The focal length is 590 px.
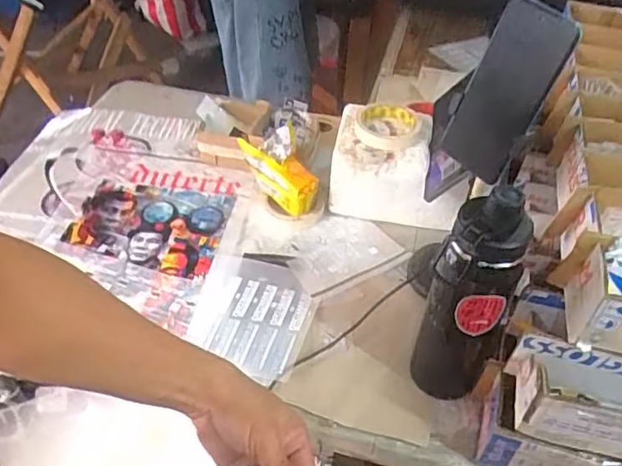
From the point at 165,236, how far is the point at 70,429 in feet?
1.271

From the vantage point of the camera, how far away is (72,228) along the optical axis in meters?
0.868

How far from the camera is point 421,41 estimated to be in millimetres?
1633

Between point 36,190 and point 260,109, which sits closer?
point 36,190

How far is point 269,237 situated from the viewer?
862 millimetres

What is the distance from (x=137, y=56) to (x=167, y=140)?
1842mm

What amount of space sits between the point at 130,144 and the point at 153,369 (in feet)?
2.051

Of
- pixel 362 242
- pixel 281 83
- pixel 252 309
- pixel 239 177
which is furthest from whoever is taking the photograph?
pixel 281 83

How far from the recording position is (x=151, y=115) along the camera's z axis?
108.4 centimetres

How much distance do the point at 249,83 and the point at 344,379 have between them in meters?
1.183

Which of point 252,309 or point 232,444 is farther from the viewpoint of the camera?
point 252,309

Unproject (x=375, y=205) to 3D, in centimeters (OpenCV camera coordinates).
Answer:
(9.7, -4.2, 88.7)

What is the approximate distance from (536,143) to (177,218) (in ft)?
1.721

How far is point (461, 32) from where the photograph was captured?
144.0 centimetres

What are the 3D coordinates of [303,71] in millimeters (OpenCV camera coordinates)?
(-21, -452, 1659)

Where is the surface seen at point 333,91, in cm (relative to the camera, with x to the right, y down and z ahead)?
(10.3, -65.0, 272.0)

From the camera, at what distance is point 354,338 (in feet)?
2.444

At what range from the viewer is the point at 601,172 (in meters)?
0.629

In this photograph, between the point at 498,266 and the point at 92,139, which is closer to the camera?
the point at 498,266

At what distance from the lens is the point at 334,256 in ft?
2.754

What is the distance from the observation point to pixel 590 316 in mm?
515

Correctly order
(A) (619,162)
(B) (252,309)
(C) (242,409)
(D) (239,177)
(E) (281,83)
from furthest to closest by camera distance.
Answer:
(E) (281,83) > (D) (239,177) > (B) (252,309) > (A) (619,162) > (C) (242,409)

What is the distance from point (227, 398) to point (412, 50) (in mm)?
1093
